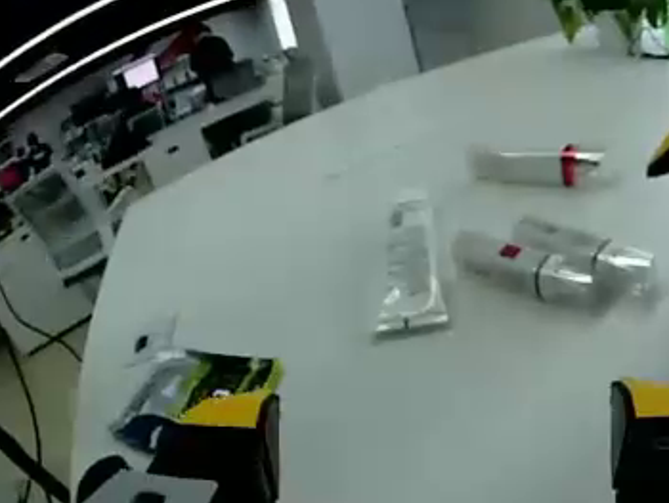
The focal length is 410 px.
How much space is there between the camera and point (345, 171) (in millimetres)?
631

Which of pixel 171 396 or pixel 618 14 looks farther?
pixel 618 14

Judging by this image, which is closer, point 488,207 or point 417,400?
point 417,400

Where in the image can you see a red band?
(570, 165)

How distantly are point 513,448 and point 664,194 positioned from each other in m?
0.290

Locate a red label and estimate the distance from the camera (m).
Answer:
[507, 253], 0.274 m

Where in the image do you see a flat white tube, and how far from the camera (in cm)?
[411, 262], 32.4 cm

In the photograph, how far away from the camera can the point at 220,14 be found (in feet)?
15.210

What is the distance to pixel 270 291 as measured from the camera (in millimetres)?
407

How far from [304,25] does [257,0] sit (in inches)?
105.06

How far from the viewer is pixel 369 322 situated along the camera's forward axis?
0.316m

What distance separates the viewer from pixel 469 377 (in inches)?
9.22

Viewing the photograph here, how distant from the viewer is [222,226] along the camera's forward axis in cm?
61.6

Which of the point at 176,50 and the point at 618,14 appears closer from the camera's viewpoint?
the point at 618,14

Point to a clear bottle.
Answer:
(593, 255)

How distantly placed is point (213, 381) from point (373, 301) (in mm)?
154

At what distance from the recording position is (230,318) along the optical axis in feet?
1.293

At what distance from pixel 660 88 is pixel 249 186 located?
0.789 m

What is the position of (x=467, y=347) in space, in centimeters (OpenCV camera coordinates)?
(8.6, 6.5, 25.6)

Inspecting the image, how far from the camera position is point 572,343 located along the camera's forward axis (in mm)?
218

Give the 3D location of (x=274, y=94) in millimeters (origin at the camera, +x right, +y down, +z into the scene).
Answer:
(-444, -1020, 2568)
